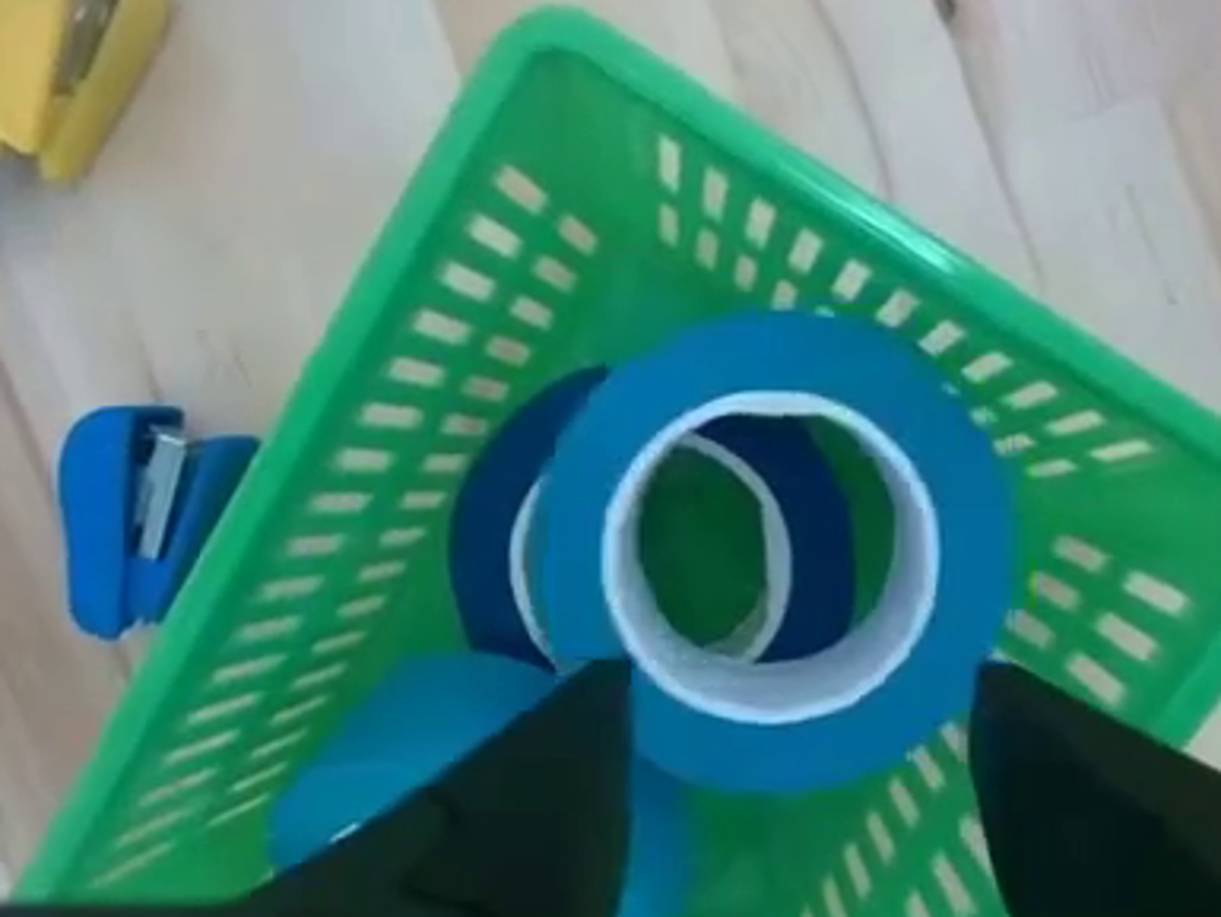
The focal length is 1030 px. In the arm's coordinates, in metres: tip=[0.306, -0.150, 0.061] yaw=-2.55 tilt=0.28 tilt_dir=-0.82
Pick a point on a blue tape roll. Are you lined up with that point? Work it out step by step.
Blue tape roll: pixel (772, 553)
Where the gripper would land: (792, 625)
Gap right in the picture ≈ -0.004 m
Gap up in the picture ≈ 0.011 m
Picture right, in the arm's axes = (cos(yaw), sin(yaw)) = (cos(-2.55), sin(-2.55)) = (-0.830, -0.558)
Picture up, in the arm's axes = (-sin(yaw), cos(yaw)) = (0.558, -0.830)
Move = gap right · picture right + gap up · picture up = -0.004 · (-0.830, -0.558) + 0.011 · (0.558, -0.830) = (0.009, -0.007) m
Target = tip + move = (0.306, -0.150) + (0.009, -0.007) = (0.315, -0.157) m
Distance to move = √(0.009² + (-0.007)²) = 0.011 m
Lined up (within 0.02 m)? 0.011 < 0.02, so yes
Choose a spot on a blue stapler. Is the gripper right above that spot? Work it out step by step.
Blue stapler: pixel (137, 518)
Where the gripper would land: (792, 625)
Gap right in the picture ≈ -0.109 m
Gap up in the picture ≈ 0.014 m
Picture right, in the arm's axes = (cos(yaw), sin(yaw)) = (cos(-2.55), sin(-2.55)) = (-0.830, -0.558)
Picture up, in the arm's axes = (-sin(yaw), cos(yaw)) = (0.558, -0.830)
Move = gap right · picture right + gap up · picture up = -0.109 · (-0.830, -0.558) + 0.014 · (0.558, -0.830) = (0.098, 0.049) m
Target = tip + move = (0.306, -0.150) + (0.098, 0.049) = (0.404, -0.101) m
Distance to move = √(0.098² + 0.049²) = 0.110 m
Lined up (within 0.02 m)? 0.110 ≥ 0.02, so no
